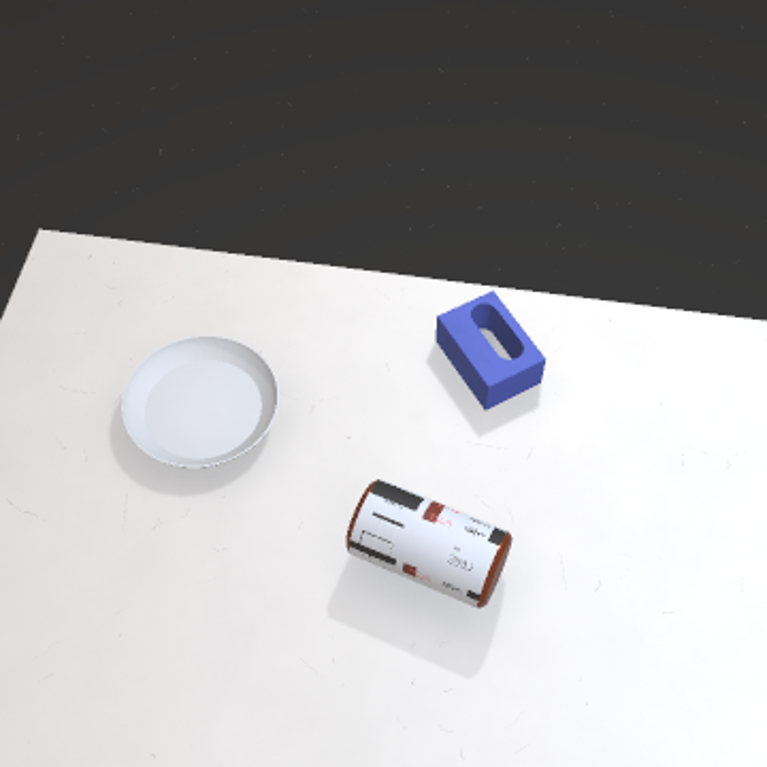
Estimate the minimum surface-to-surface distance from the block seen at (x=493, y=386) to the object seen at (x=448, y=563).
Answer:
0.12 meters
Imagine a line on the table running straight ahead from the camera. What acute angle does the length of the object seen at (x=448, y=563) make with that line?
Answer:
65°
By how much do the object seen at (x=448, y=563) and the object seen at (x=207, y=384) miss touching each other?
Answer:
0.11 meters
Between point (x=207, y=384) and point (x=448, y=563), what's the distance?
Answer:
0.30 meters
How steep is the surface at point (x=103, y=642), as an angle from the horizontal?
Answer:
0°
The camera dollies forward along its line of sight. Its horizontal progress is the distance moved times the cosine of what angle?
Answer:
57°
